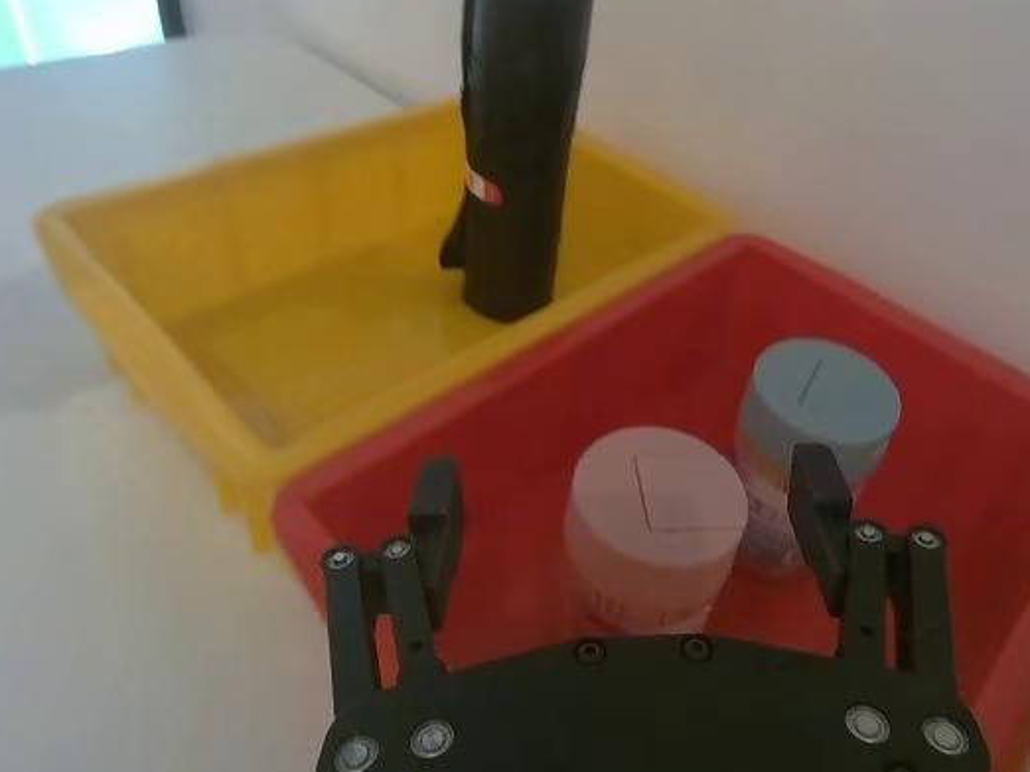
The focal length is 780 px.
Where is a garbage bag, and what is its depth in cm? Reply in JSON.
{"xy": [517, 131], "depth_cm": 31.3}
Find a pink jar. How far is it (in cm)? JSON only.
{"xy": [652, 516], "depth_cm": 20.4}
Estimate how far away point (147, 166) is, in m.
0.46
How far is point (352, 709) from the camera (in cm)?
10.7
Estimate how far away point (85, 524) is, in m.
0.28
